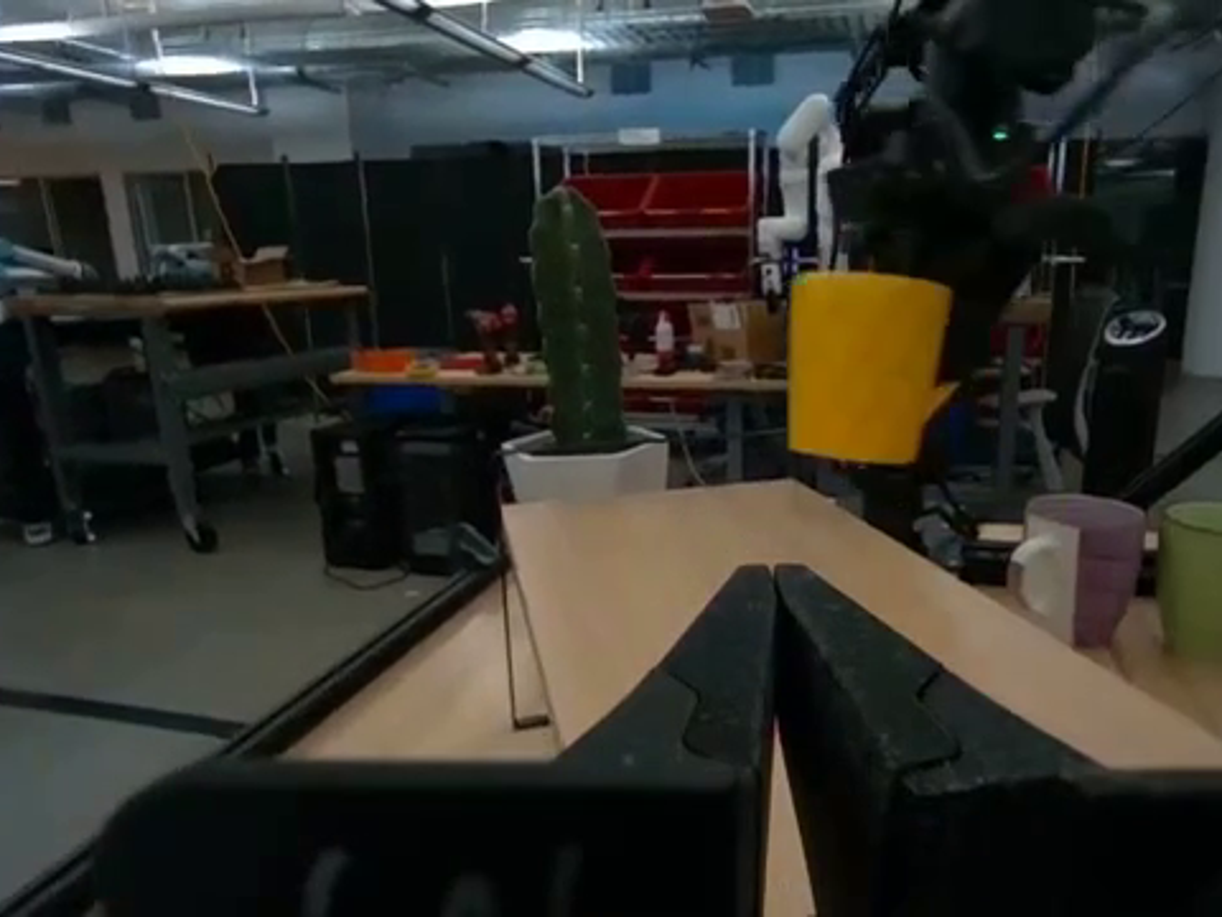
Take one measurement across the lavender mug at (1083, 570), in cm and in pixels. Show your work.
Real span ≈ 9.2 cm
Edge pixels: (1011, 556), (1136, 581)
Span in pixels = √((1136 - 1011)² + (581 - 556)²) = 127 px
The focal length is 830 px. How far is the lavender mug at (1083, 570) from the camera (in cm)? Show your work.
Depth = focal length · real span / span in pixels = 830 · 9.2 / 127 = 60.1 cm
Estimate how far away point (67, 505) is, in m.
3.30
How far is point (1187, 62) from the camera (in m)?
4.16
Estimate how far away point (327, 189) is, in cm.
417.5
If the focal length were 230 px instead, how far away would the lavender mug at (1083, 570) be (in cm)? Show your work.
Depth = focal length · real span / span in pixels = 230 · 9.2 / 127 = 16.7 cm
